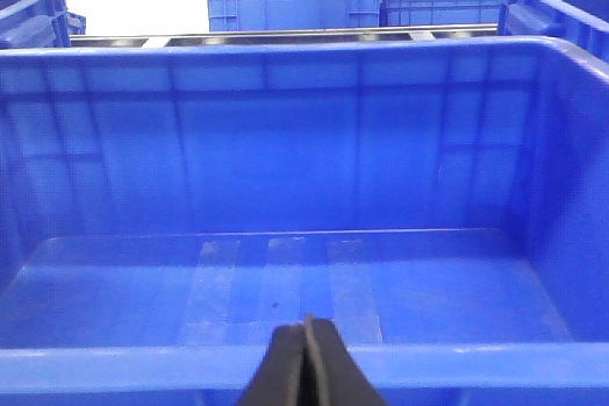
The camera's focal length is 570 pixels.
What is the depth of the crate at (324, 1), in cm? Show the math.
True size ≈ 35.9 cm
Edge pixels: (209, 6), (379, 2)
Apparent size = √((379 − 209)² + (6 − 2)²) = 170 px
Depth = focal length × true size ÷ apparent size = 570 × 35.9 ÷ 170 = 120.4 cm
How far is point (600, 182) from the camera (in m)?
0.328
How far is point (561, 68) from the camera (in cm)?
37.5
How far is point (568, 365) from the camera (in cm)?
14.1
